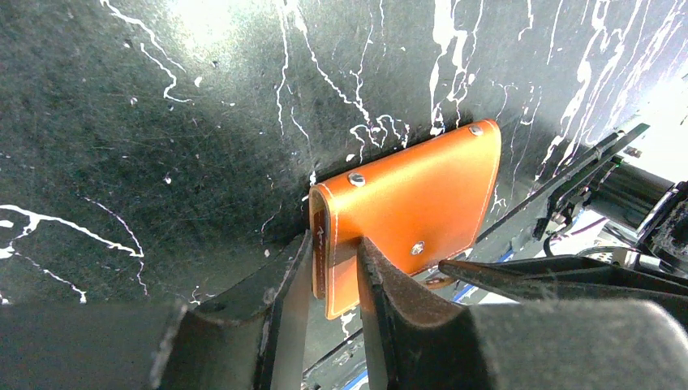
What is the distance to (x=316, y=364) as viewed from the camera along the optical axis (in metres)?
0.226

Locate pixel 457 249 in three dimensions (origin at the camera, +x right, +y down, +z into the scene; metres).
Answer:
(0.070, 0.030, 0.206)

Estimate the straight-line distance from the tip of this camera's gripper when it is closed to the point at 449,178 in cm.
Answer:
6.4

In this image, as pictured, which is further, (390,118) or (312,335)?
(312,335)

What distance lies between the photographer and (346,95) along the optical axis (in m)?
0.123

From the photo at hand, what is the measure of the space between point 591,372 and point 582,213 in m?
0.458

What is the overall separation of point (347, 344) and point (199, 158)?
0.601ft

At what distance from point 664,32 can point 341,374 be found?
0.383 m

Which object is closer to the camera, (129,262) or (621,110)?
(129,262)

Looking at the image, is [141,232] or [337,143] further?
[337,143]

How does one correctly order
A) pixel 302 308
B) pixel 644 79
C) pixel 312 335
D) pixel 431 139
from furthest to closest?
pixel 644 79, pixel 312 335, pixel 431 139, pixel 302 308

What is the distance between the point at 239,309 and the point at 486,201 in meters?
0.165

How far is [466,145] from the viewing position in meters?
0.164

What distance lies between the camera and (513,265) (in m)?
0.191

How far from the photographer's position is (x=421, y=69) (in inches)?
5.46

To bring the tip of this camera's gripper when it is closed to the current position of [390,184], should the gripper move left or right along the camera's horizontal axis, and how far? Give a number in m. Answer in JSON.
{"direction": "right", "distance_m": 0.024}

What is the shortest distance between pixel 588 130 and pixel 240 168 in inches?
12.64

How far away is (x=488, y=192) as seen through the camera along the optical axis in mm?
193

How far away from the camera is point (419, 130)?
0.521 ft

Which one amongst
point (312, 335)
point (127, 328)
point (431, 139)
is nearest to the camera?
point (127, 328)

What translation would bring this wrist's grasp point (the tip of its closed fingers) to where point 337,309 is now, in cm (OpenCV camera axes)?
(0.2, 3.6, 2.0)

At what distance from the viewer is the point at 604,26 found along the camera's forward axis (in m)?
0.217

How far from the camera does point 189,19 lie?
0.082 m

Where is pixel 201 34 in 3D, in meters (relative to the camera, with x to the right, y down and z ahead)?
(-0.034, -0.040, 0.086)

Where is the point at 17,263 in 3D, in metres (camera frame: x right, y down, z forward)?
(-0.081, 0.016, 0.088)

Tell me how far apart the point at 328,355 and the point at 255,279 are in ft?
0.534

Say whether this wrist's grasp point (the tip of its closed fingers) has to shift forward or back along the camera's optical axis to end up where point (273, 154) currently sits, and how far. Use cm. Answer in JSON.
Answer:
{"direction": "back", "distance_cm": 3.2}
